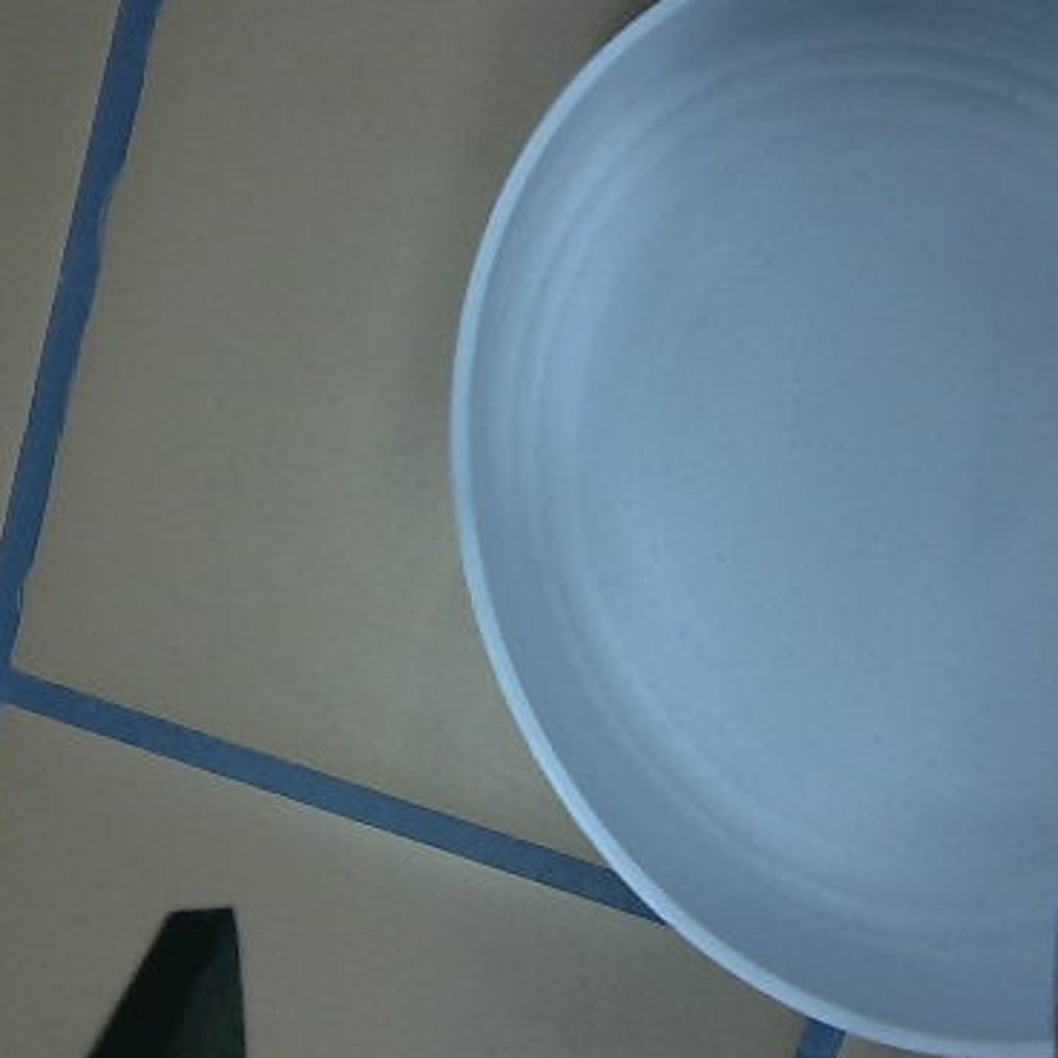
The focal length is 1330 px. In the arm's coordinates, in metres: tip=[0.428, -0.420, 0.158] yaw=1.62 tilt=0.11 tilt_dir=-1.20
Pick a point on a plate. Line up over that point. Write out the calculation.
Plate: at (953, 421)
Spot straight below the gripper: (663, 621)
Gap right in the picture ≈ 0.063 m
Gap up in the picture ≈ 0.043 m
Picture right, in the arm's axes = (cos(yaw), sin(yaw)) = (cos(1.62), sin(1.62)) = (-0.049, 0.999)
Picture up, in the arm's axes = (-sin(yaw), cos(yaw)) = (-0.999, -0.049)
Move = gap right × picture right + gap up × picture up = 0.063 × (-0.049, 0.999) + 0.043 × (-0.999, -0.049) = (-0.046, 0.061) m
Target = tip + move = (0.428, -0.420) + (-0.046, 0.061) = (0.382, -0.359) m
Distance to move = √((-0.046)² + 0.061²) = 0.076 m
Lined up before the move (within 0.02 m)? 0.076 ≥ 0.02, so no
